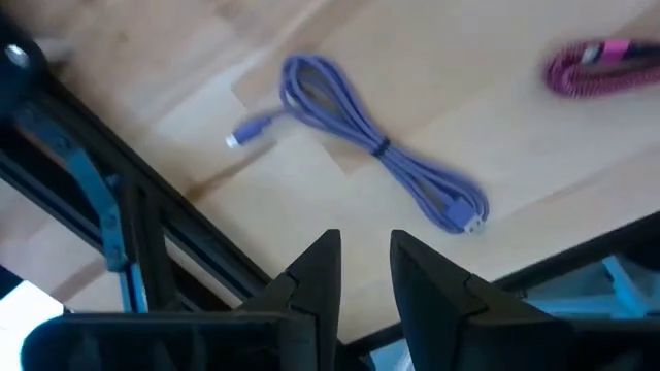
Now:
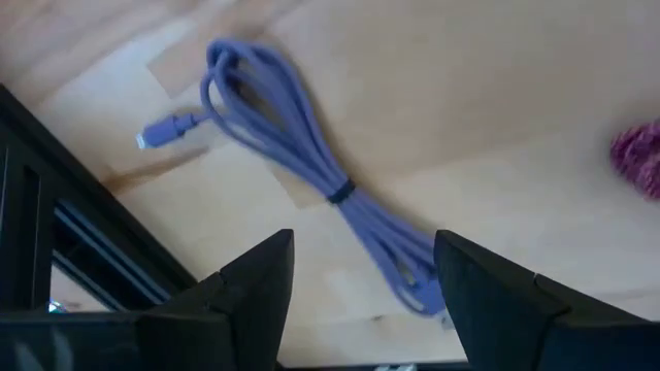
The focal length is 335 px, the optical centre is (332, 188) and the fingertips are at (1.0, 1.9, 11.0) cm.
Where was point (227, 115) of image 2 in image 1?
[298, 107]
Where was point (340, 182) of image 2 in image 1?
[380, 140]
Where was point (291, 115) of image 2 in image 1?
[343, 98]
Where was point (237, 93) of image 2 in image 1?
[303, 90]
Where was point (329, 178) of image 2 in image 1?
[372, 138]
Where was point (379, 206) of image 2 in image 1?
[409, 152]
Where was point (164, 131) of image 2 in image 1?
[249, 130]
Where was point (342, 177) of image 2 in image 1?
[381, 136]
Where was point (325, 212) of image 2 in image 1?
[368, 170]
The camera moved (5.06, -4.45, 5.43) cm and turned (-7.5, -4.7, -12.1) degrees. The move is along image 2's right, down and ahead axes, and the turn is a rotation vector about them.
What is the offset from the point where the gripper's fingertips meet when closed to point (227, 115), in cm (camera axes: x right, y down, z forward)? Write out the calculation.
Match in image 1: (298, 107)
Lens distortion: small
Without the rotation = (298, 107) rotated by (7.5, 4.7, 12.1) degrees = (348, 57)
Disparity in x = 348 - 227 = 121 px
Pixels from centre = 348 - 332 = 16 px
Depth = (focal length × move right - pixels from centre × move ahead) / disparity = (335 × 5.06 - 16 × 5.43) / 121 = (1695.1 - 86.88) / 121 = 1608.22 / 121 = 13.3 cm
Right of the camera = (x - centre x) × depth / focal length = (227 - 332) × 13.3 / 335 = -4.2 cm
Down from the camera = (y - centre y) × depth / focal length = (115 - 188) × 13.3 / 335 = -2.9 cm
From the fingertips = (right, down, depth) - fingertips = (-4.2, -2.9, 13.3) - (1.0, 1.9, 11.0) = (-5.2, -4.8, 2.3) cm
Between the fingers? no
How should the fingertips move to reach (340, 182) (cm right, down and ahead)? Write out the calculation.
Match in image 1: (380, 140)
Lens distortion: small
Without the rotation = (380, 140) rotated by (7.5, 4.7, 12.1) degrees = (424, 108)
Disparity in x = 424 - 340 = 84 px
Pixels from centre = 424 - 332 = 92 px
Depth = (focal length × move right - pixels from centre × move ahead) / disparity = (335 × 5.06 - 92 × 5.43) / 84 = (1695.1 - 499.56) / 84 = 1195.54 / 84 = 14.2 cm
Right of the camera = (x - centre x) × depth / focal length = (340 - 332) × 14.2 / 335 = 0.3 cm
Down from the camera = (y - centre y) × depth / focal length = (182 - 188) × 14.2 / 335 = -0.3 cm
From the fingertips = (right, down, depth) - fingertips = (0.3, -0.3, 14.2) - (1.0, 1.9, 11.0) = (-0.7, -2.2, 3.2) cm
Between the fingers? no
